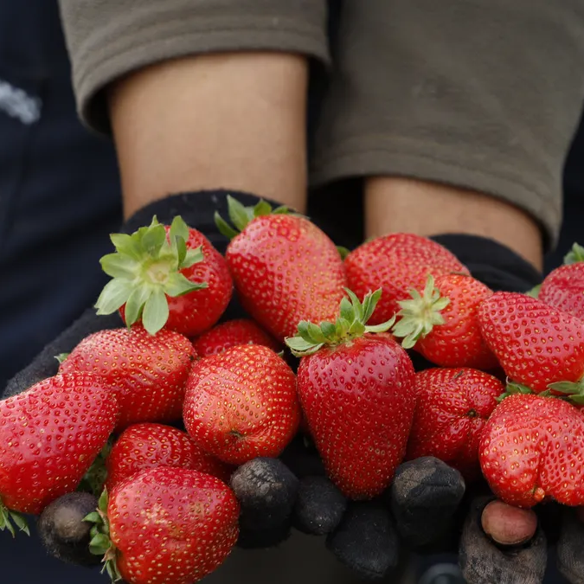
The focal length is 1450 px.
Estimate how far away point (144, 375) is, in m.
0.422
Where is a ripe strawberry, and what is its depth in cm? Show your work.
Pixel: (356, 398)
Endpoints: (341, 303), (370, 497)
Span in the image = sqrt((370 - 341)**2 + (497 - 303)**2) = 196 px
True span ~ 5.6 cm
Depth = focal length * true span / span in the image = 1450 * 5.6 / 196 = 41.4 cm
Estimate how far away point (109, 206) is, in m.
0.582
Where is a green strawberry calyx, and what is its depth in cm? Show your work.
Pixel: (148, 273)
Endpoints: (125, 325), (182, 220)
Span in the image = sqrt((182 - 125)**2 + (325 - 220)**2) = 119 px
True span ~ 3.5 cm
Depth = focal length * true span / span in the image = 1450 * 3.5 / 119 = 42.6 cm
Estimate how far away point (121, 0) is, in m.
0.461
